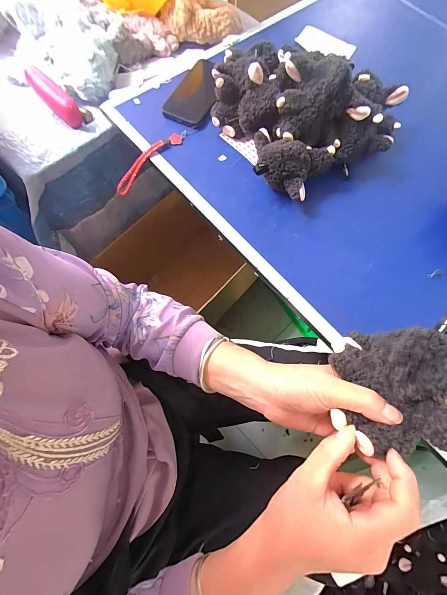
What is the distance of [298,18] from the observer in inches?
25.53

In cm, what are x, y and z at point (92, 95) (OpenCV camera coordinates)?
(-24.7, -38.1, 54.0)

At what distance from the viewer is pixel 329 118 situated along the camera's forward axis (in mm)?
436

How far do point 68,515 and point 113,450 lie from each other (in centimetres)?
6.5

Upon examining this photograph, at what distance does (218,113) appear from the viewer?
490mm

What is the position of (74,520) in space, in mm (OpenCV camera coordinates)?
(-128, 191, 245)

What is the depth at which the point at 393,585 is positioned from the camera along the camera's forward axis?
687 mm

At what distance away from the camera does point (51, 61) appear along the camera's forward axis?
53.3 cm

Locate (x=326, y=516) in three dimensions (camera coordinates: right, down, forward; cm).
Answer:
(7.7, 16.4, 21.4)

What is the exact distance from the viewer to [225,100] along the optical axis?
18.95 inches

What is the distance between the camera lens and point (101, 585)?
1.102 feet

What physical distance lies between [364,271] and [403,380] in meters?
0.243

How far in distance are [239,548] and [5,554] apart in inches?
7.15

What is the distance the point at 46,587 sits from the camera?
21.9cm

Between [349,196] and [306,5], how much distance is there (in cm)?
53.9

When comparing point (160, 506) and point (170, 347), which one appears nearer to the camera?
point (170, 347)

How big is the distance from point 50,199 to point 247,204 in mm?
392

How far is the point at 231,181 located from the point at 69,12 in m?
0.431

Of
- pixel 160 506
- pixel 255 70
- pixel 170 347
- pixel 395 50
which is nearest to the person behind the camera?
pixel 170 347

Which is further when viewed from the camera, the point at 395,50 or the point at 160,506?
the point at 395,50

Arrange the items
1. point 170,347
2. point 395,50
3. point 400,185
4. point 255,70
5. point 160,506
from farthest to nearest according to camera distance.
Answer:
1. point 395,50
2. point 400,185
3. point 255,70
4. point 160,506
5. point 170,347

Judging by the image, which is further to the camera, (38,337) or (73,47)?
(73,47)

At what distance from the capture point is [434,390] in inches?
8.98
